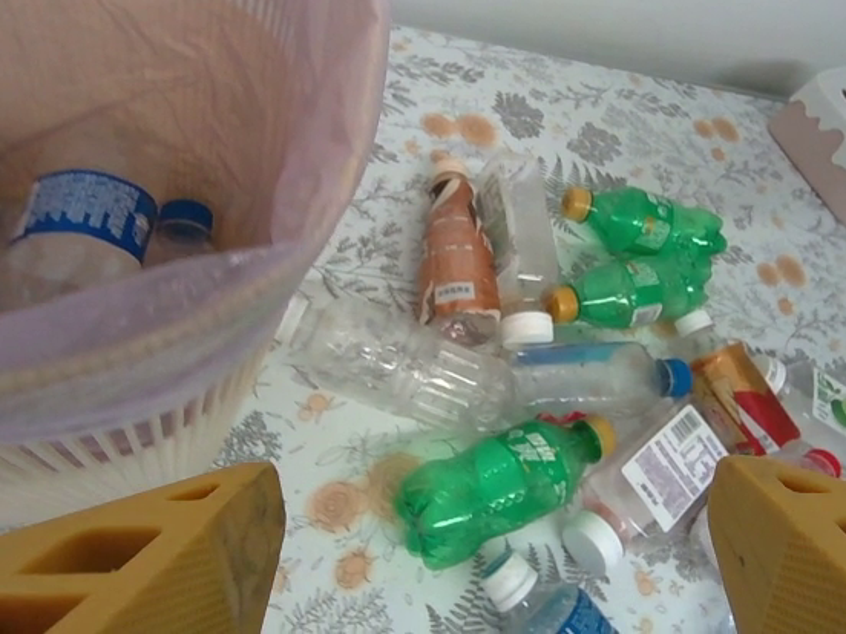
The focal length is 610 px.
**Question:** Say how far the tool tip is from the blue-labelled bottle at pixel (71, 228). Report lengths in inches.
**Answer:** 11 in away.

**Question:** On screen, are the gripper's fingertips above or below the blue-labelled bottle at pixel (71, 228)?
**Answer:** In the picture, the gripper's fingertips are below the blue-labelled bottle at pixel (71, 228).

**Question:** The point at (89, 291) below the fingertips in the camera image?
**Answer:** No.

